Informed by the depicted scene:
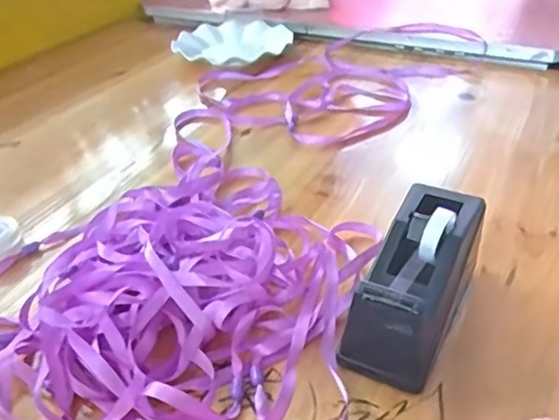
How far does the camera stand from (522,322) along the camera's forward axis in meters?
0.437

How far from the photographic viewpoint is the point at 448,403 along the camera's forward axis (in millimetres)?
377

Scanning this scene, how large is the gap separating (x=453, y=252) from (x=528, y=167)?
262 millimetres

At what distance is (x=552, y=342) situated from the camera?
419 millimetres

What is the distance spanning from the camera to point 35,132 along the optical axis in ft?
2.432

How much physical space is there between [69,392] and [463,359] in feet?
0.862

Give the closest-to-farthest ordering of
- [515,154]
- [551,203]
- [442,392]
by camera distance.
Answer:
[442,392] → [551,203] → [515,154]

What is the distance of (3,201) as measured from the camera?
0.596m

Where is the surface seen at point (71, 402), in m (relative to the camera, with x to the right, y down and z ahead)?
(-0.132, 0.122, 0.376)

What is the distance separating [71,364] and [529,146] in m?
0.521

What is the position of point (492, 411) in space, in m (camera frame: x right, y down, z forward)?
(0.134, 0.127, 0.373)

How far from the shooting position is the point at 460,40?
0.890m

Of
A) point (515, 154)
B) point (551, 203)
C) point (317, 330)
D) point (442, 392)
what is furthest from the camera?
point (515, 154)

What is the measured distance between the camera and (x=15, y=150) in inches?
27.52

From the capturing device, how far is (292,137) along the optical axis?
687 mm

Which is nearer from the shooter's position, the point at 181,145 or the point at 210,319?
the point at 210,319

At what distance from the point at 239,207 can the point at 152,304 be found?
0.167 m

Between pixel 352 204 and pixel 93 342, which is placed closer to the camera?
pixel 93 342

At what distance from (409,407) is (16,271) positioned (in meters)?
0.342

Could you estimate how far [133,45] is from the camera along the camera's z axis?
100.7cm

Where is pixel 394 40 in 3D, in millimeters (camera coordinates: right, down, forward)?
(181, -266, 931)

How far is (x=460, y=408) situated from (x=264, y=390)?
0.124 meters

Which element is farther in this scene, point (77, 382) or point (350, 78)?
point (350, 78)
